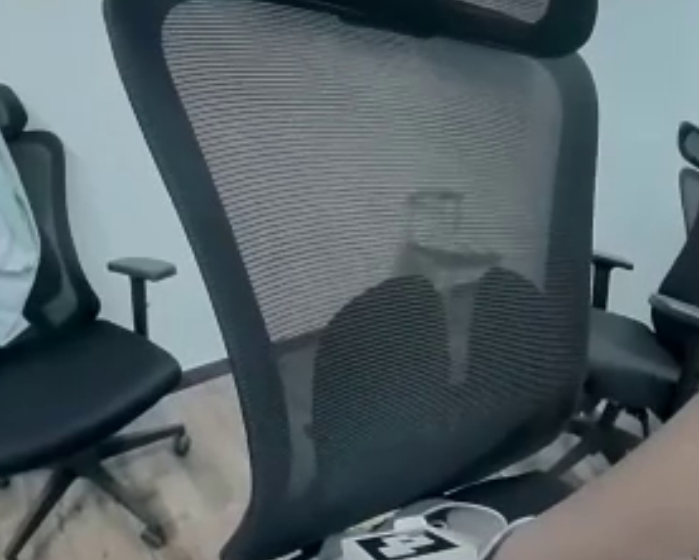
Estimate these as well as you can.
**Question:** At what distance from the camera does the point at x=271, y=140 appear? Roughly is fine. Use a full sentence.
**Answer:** The point at x=271, y=140 is at a depth of 28 centimeters.

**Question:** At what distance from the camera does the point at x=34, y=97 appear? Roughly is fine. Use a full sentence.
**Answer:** Measured from the camera, the point at x=34, y=97 is 83 centimeters away.

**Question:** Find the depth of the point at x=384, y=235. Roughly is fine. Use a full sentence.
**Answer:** Looking through the camera, the point at x=384, y=235 is about 33 centimeters away.

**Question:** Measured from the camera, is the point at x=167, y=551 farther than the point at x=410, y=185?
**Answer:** yes

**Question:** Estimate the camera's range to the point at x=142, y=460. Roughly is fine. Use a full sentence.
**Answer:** The point at x=142, y=460 sits 96 centimeters from the camera.

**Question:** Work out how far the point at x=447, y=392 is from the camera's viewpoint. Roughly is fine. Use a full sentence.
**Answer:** Along the camera's viewing axis, the point at x=447, y=392 is 37 centimeters out.

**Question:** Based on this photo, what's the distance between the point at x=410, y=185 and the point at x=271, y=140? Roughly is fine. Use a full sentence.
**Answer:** The direct distance between the point at x=410, y=185 and the point at x=271, y=140 works out to 12 centimeters.

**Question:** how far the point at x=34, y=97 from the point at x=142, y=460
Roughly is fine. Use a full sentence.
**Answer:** Measured point to point, the point at x=34, y=97 and the point at x=142, y=460 are 113 centimeters apart.

